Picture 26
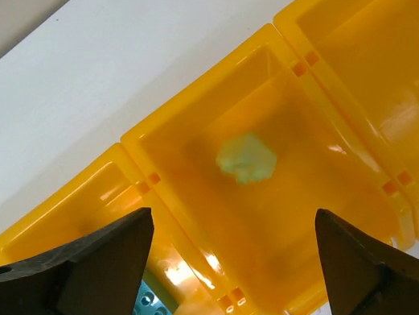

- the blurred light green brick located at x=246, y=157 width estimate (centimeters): 4.4
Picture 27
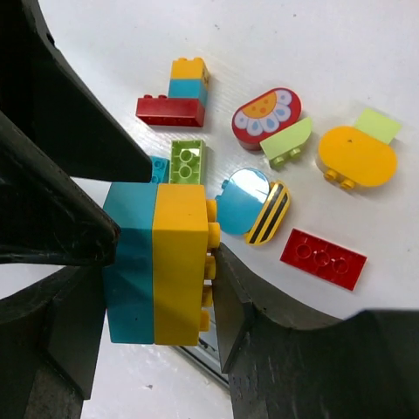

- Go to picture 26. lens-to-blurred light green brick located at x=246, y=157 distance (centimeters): 25.9
